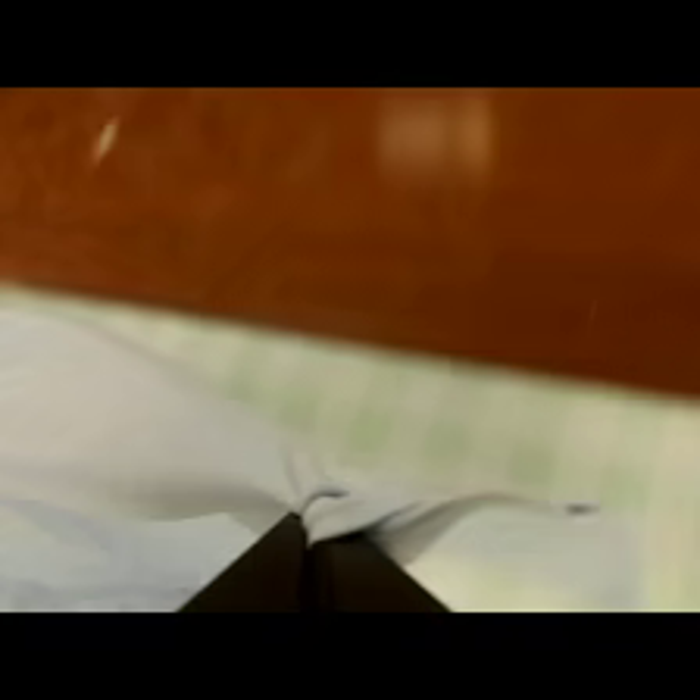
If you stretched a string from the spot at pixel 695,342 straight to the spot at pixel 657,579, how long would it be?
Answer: Roughly 20.9 centimeters in a straight line.
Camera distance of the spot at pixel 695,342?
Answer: About 62.1 centimeters from the camera.
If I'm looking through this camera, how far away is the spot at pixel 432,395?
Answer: Roughly 67.1 centimeters from the viewpoint.
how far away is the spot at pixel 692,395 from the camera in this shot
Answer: 60.7 centimeters or so.
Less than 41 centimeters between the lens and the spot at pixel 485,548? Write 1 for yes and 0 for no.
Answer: 0
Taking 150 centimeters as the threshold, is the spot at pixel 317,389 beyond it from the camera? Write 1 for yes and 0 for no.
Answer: 0
